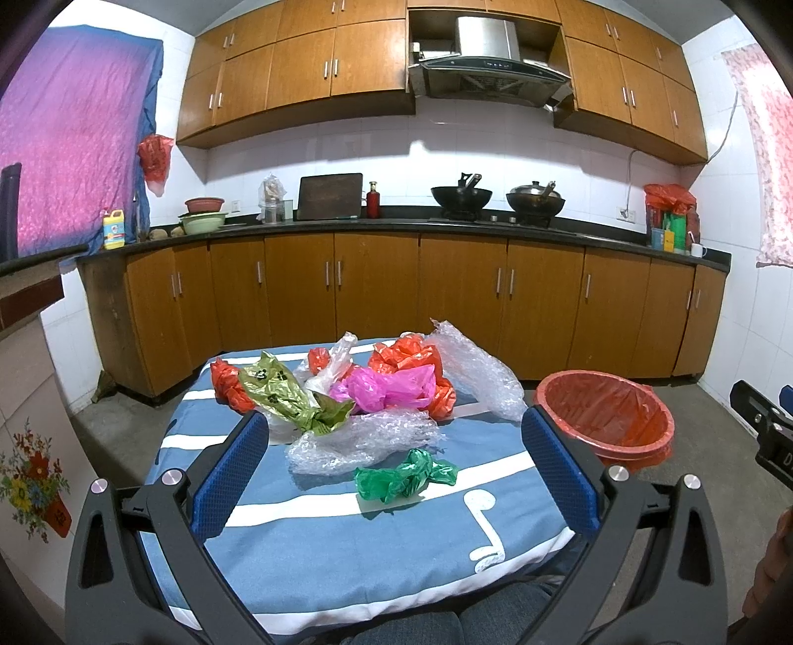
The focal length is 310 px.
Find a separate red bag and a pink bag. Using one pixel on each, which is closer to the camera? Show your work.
Separate red bag: at (229, 390), depth ~ 41.8 cm
Pink bag: at (406, 388), depth ~ 34.8 cm
Compare the depths: 34.8 < 41.8
Closer: pink bag
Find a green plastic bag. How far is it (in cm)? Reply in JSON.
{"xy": [381, 484], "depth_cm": 26.2}
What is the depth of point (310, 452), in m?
0.30
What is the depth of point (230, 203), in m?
1.92
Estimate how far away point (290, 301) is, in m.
1.45
